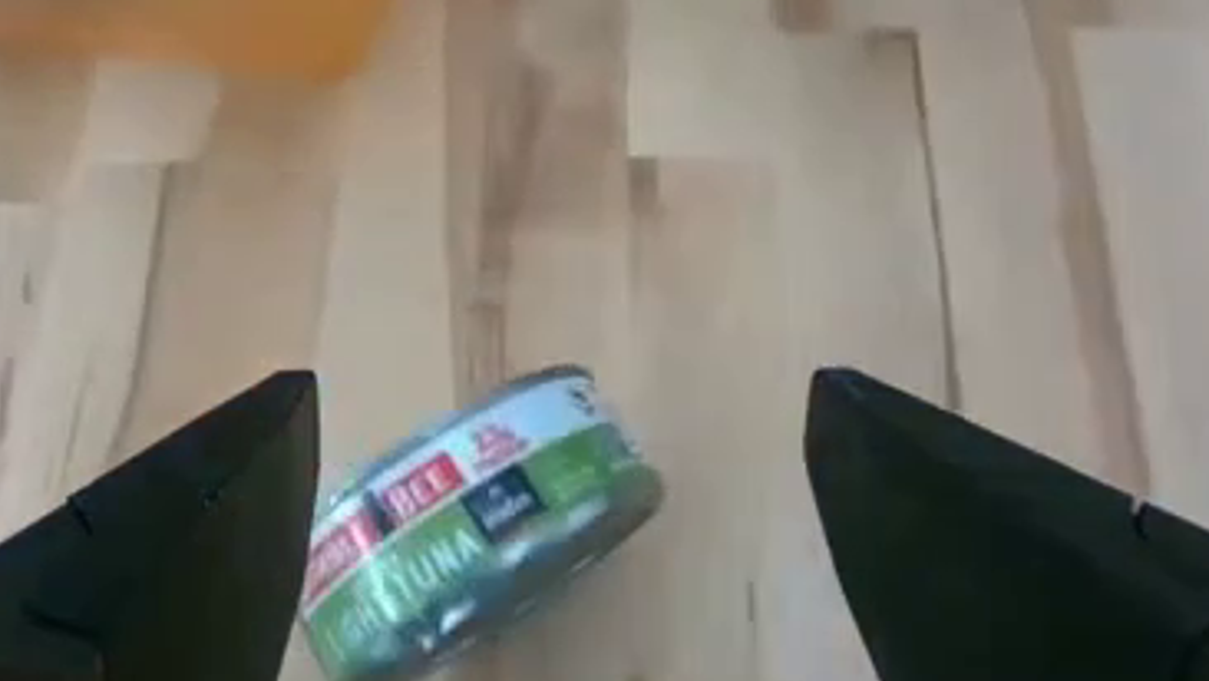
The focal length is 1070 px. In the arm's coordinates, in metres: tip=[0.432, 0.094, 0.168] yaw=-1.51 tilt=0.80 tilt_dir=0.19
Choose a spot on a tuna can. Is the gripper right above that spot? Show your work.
Tuna can: pixel (470, 533)
Where the gripper would land: (601, 571)
Offset right in the picture ≈ -0.024 m
Offset up in the picture ≈ 0.004 m
Picture right, in the arm's axes = (cos(yaw), sin(yaw)) = (cos(-1.51), sin(-1.51)) = (0.061, -0.998)
Picture up, in the arm's axes = (-sin(yaw), cos(yaw)) = (0.998, 0.061)
Move = offset right × picture right + offset up × picture up = -0.024 × (0.061, -0.998) + 0.004 × (0.998, 0.061) = (0.003, 0.024) m
New position = tip + move = (0.432, 0.094) + (0.003, 0.024) = (0.435, 0.118) m
Length of the move = √(0.003² + 0.024²) = 0.024 m
Lined up (within 0.02 m)? 0.024 ≥ 0.02, so no
